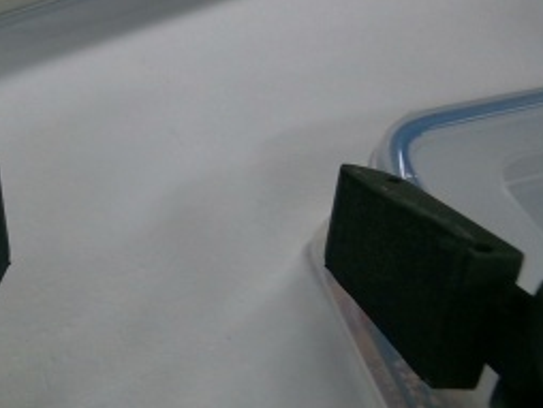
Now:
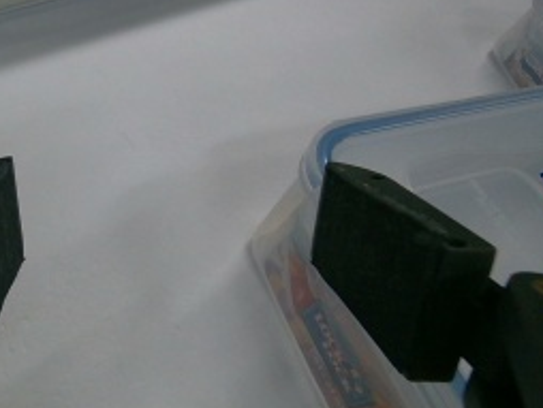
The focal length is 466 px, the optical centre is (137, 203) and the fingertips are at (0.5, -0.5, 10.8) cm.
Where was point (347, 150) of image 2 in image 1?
[427, 144]
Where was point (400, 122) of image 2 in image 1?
[493, 112]
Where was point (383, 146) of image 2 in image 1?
[473, 138]
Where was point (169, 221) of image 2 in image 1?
[219, 221]
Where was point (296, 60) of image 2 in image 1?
[363, 43]
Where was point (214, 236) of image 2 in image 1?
[269, 238]
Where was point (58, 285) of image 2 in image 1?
[102, 290]
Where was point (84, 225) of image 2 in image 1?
[126, 226]
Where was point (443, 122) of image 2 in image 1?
out of view
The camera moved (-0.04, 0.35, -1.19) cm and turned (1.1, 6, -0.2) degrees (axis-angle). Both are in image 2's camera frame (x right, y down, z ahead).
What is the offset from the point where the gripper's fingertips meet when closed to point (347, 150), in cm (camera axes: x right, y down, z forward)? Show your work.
Match in image 1: (427, 144)
Lens distortion: small
Corrected for the turn = (427, 144) rotated by (-1.1, -6, 0.2) degrees = (363, 157)
Parallax in x = 363 - 347 = 16 px
Pixels from centre = 363 - 137 = 226 px
Depth = (focal length · move right - pixels from centre · move ahead) / parallax = (466 · (-0.04) - 226 · (-1.19)) / 16 = (-18.64 - (-268.94)) / 16 = 250.3 / 16 = 15.6 cm
Right of the camera = (x - centre x) · depth / focal length = (347 - 137) · 15.6 / 466 = 7.0 cm
Down from the camera = (y - centre y) · depth / focal length = (150 - 203) · 15.6 / 466 = -1.8 cm
Offset = (right, down, depth) - fingertips = (7.0, -1.8, 15.6) - (0.5, -0.5, 10.8) = (6.5, -1.3, 4.8) cm
Between the fingers? no
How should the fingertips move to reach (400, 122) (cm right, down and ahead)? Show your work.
Match in image 1: (493, 112)
Lens distortion: small
Corrected for the turn = (493, 112) rotated by (-1.1, -6, 0.2) degrees = (420, 128)
Parallax in x = 420 - 400 = 20 px
Pixels from centre = 420 - 137 = 283 px
Depth = (focal length · move right - pixels from centre · move ahead) / parallax = (466 · (-0.04) - 283 · (-1.19)) / 20 = (-18.64 - (-336.77)) / 20 = 318.13 / 20 = 15.9 cm
Right of the camera = (x - centre x) · depth / focal length = (400 - 137) · 15.9 / 466 = 9.0 cm
Down from the camera = (y - centre y) · depth / focal length = (122 - 203) · 15.9 / 466 = -2.8 cm
Offset = (right, down, depth) - fingertips = (9.0, -2.8, 15.9) - (0.5, -0.5, 10.8) = (8.5, -2.3, 5.1) cm
Between the fingers? no
